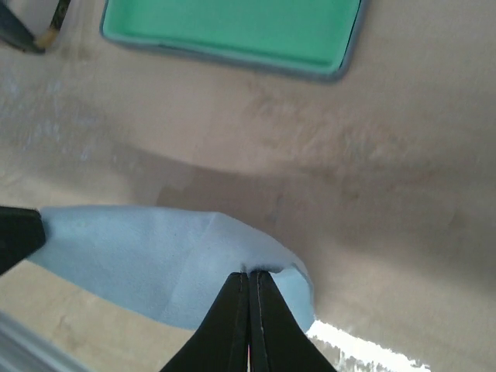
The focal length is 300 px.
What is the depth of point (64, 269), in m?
0.14
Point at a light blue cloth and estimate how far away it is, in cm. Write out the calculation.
Location: (160, 263)
Edge pixels: (168, 324), (178, 210)
Apparent size = sqrt((178 - 168)^2 + (324 - 210)^2) = 114 px
Real size ≈ 4.8 cm
Depth = focal length * real size / apparent size = 300 * 4.8 / 114 = 12.6 cm
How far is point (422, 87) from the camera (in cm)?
14.6
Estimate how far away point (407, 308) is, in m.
0.15
